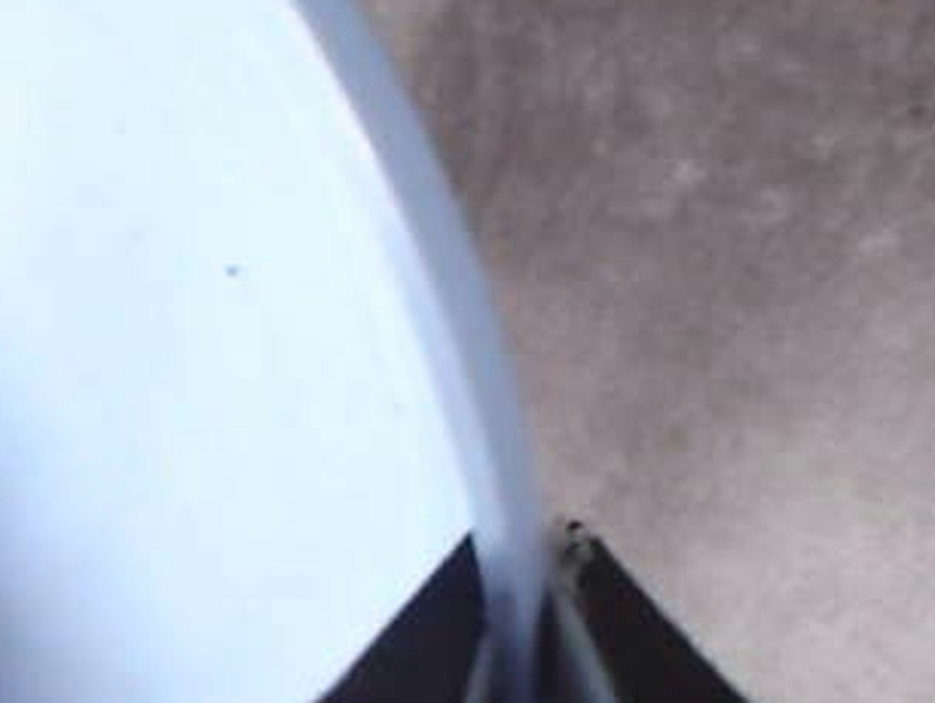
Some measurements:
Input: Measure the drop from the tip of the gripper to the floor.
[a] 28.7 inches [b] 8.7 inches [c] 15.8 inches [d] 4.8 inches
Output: [b] 8.7 inches
